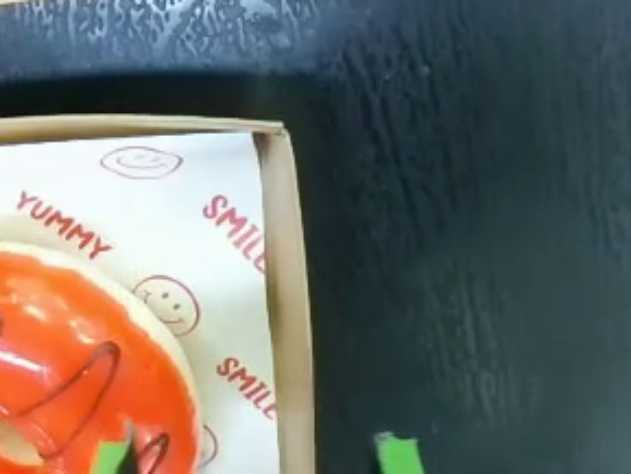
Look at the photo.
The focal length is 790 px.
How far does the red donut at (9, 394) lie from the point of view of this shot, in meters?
roughly 0.160 m
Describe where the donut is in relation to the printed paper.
The donut is on top of the printed paper.
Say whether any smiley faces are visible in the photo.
Yes, there are smiley faces visible.
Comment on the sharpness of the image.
The image is somewhat soft and blurry, with little fine detail.
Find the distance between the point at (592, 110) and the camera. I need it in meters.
roughly 0.172 m
